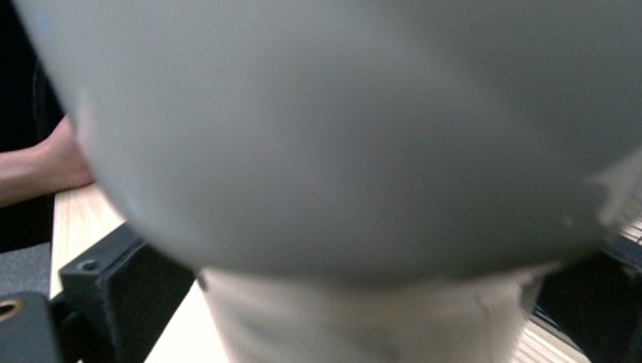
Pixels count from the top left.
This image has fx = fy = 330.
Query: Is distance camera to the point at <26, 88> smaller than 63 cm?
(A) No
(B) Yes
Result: B
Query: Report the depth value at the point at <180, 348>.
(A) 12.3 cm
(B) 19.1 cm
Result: B
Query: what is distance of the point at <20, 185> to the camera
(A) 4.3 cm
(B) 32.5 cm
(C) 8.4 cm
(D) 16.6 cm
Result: B
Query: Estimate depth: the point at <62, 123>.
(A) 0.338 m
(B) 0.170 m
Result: A
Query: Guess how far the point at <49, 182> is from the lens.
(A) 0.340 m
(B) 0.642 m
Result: A
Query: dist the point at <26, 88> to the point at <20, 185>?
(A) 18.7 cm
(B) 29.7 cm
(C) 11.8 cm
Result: C
